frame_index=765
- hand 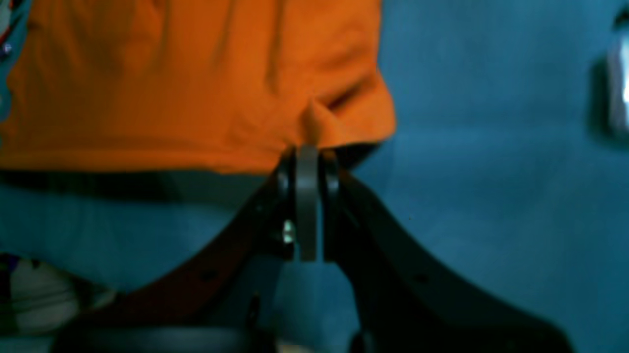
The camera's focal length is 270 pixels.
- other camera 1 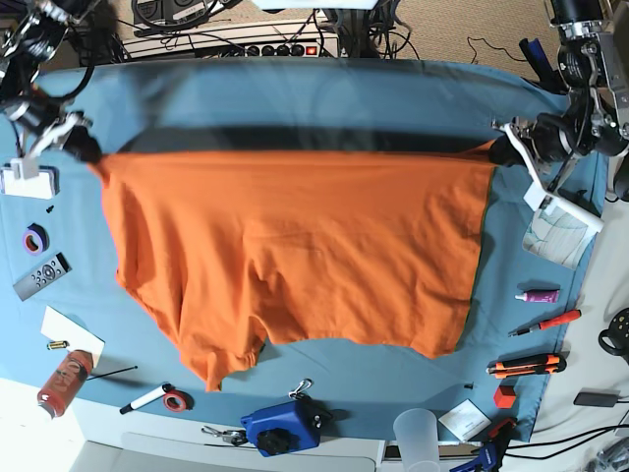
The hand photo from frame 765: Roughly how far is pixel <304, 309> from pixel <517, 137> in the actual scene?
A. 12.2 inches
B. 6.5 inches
B.
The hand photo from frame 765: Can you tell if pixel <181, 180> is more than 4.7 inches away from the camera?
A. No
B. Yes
B.
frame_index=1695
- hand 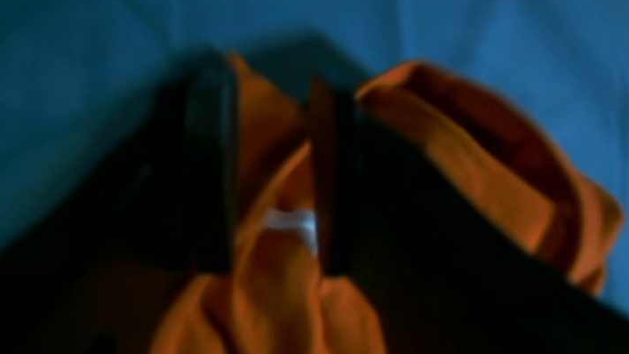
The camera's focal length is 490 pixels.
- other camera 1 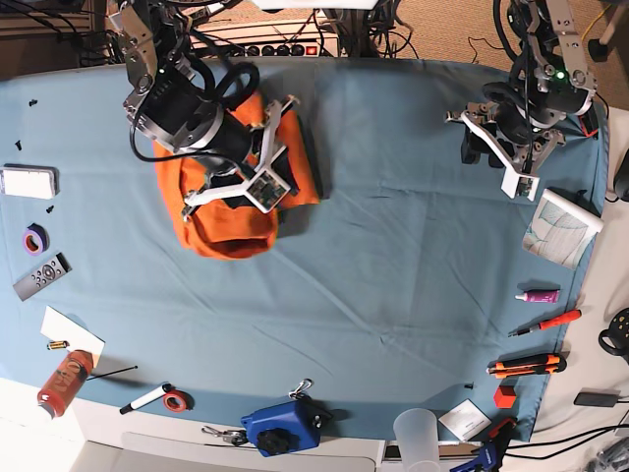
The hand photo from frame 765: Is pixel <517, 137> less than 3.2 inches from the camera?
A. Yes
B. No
B.
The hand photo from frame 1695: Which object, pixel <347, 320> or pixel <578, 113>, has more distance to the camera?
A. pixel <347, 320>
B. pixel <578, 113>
B.
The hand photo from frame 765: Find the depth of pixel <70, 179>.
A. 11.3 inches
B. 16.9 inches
A.
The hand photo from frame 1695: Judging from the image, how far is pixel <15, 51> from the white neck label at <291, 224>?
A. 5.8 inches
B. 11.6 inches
A.
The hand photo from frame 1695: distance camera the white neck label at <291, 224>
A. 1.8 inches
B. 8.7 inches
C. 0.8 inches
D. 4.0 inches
B.
